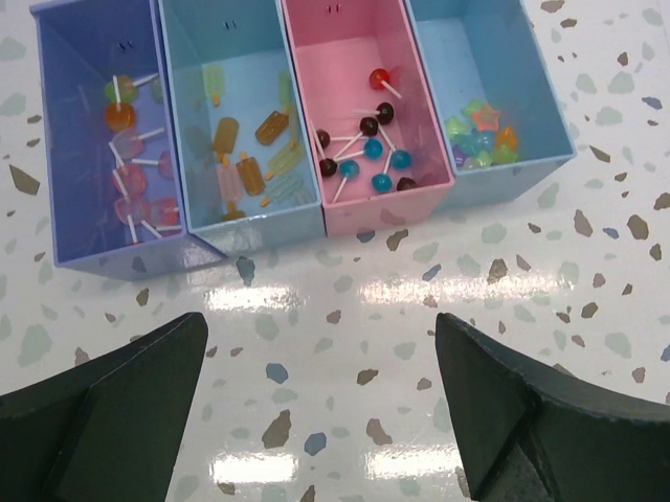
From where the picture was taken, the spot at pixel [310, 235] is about 11.1 inches away.
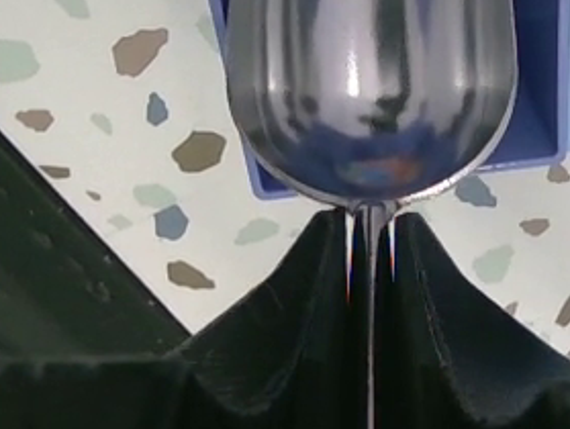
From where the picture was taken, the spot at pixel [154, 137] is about 10.5 inches away.
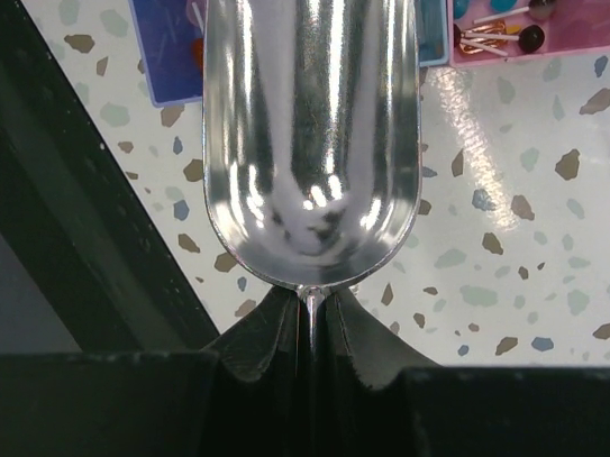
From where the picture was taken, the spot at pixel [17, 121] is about 12.2 inches away.
